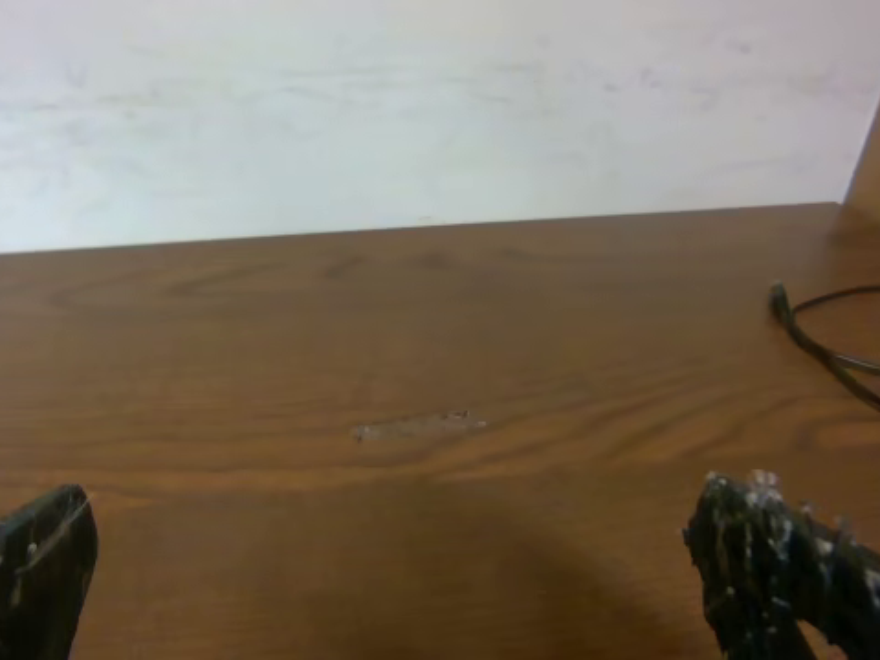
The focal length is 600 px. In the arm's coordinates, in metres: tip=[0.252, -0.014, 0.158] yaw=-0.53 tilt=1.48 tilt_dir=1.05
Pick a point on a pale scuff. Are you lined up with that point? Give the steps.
Pale scuff: at (420, 428)
Spot straight below the gripper: below the image
Error right in the image ~ 0.013 m
Error up in the image ~ 0.219 m
Image right, in the arm's axes = (cos(yaw), sin(yaw)) = (cos(-0.53), sin(-0.53)) = (0.863, -0.506)
Image up, in the arm's axes = (-sin(yaw), cos(yaw)) = (0.506, 0.863)
Move = error right * image right + error up * image up = 0.013 * (0.863, -0.506) + 0.219 * (0.506, 0.863) = (0.122, 0.182) m
Target = tip + move = (0.252, -0.014) + (0.122, 0.182) = (0.374, 0.168) m
Length of the move = sqrt(0.122**2 + 0.182**2) = 0.219 m
Lined up (within 0.02 m)? 0.219 >= 0.02, so no
